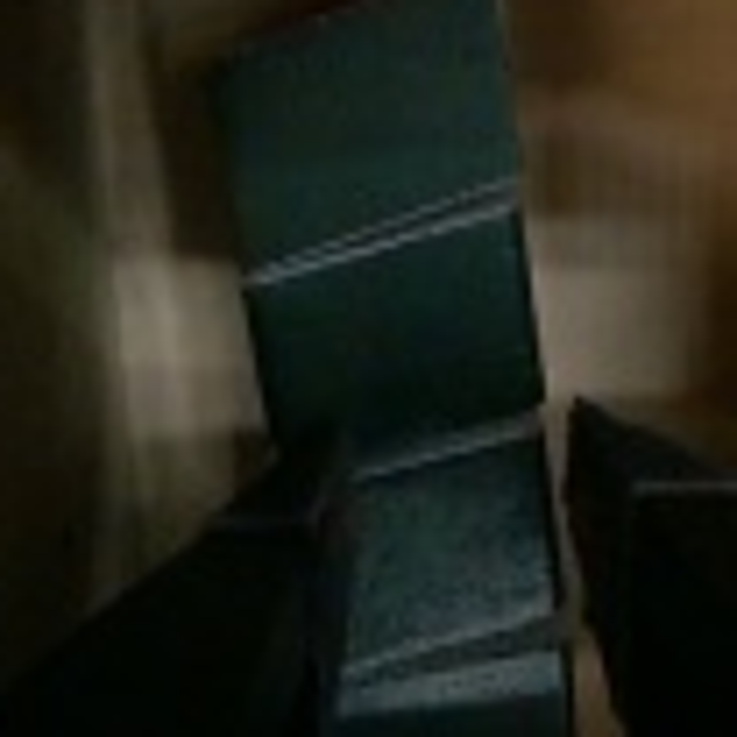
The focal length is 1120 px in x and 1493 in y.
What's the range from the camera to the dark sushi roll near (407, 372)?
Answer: 0.137 m
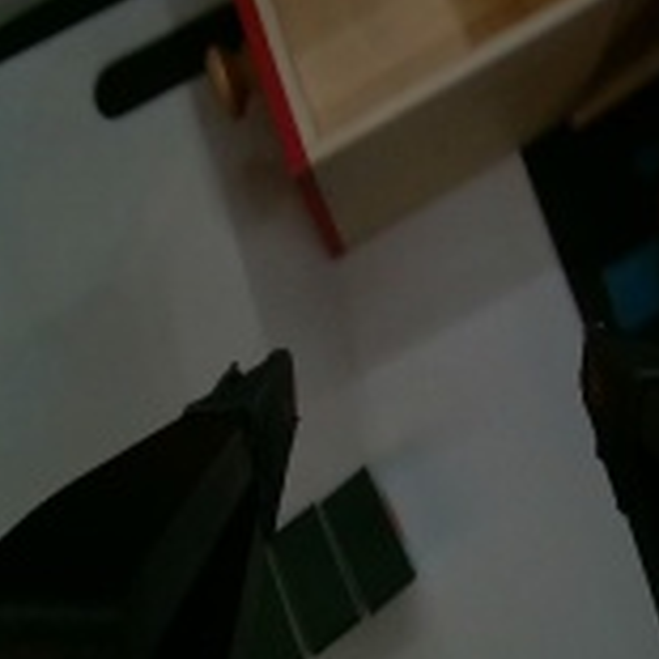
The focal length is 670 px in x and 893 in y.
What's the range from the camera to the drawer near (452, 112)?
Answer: 0.232 m
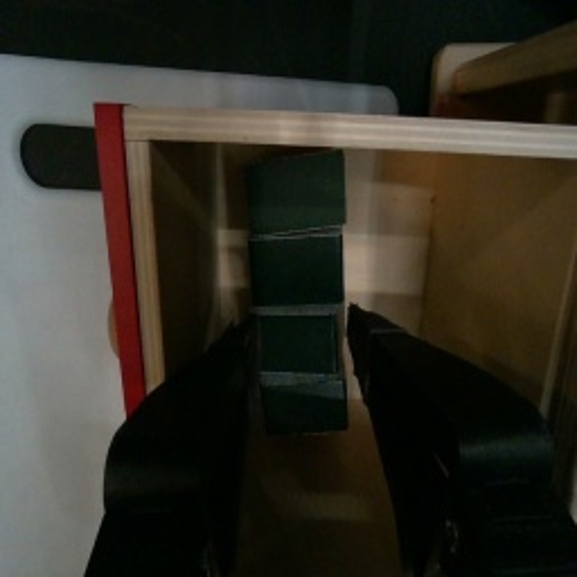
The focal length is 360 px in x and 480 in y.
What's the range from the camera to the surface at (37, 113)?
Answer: 0.153 m
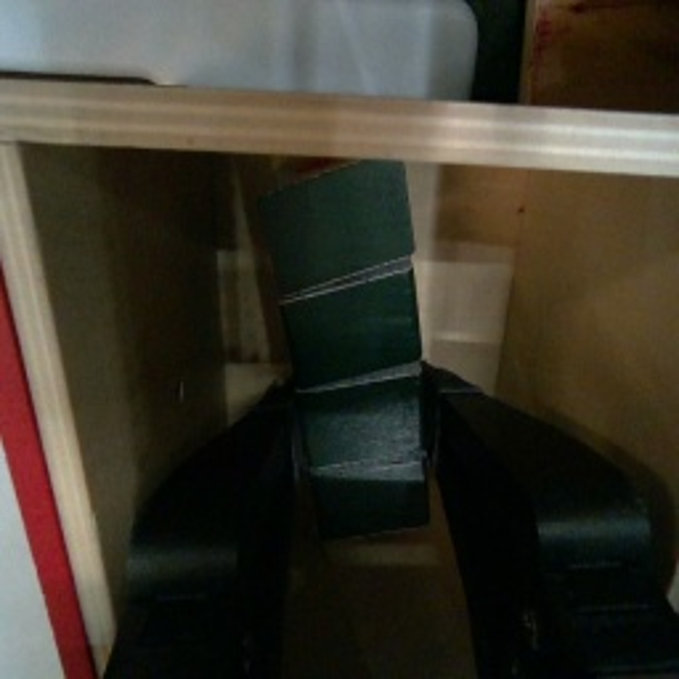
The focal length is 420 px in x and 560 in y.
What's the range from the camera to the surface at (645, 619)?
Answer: 0.066 m
